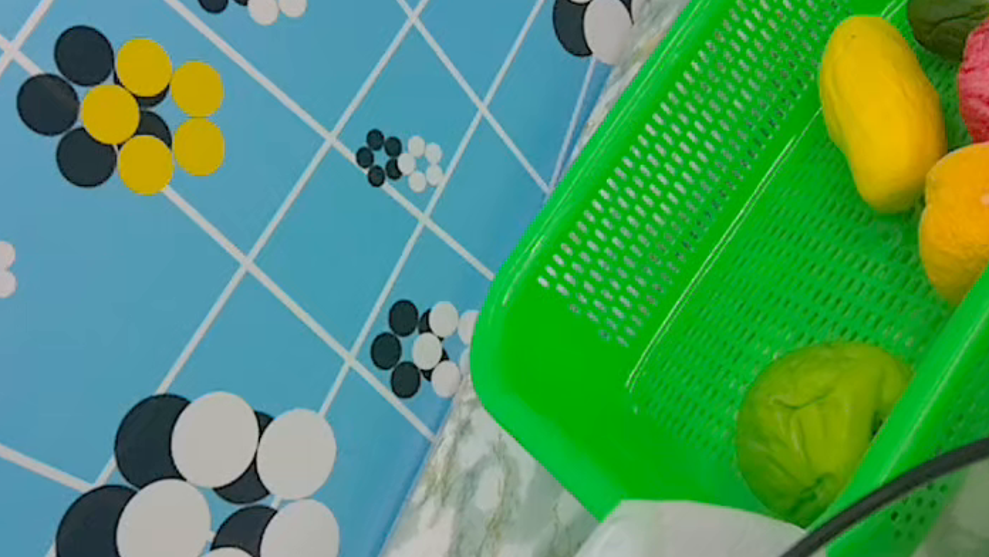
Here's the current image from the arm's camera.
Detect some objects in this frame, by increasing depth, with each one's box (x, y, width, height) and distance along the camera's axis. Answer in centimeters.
- green cabbage: [736, 342, 175, 182]; 37.0 cm
- yellow fruit: [818, 16, 130, 197]; 46.9 cm

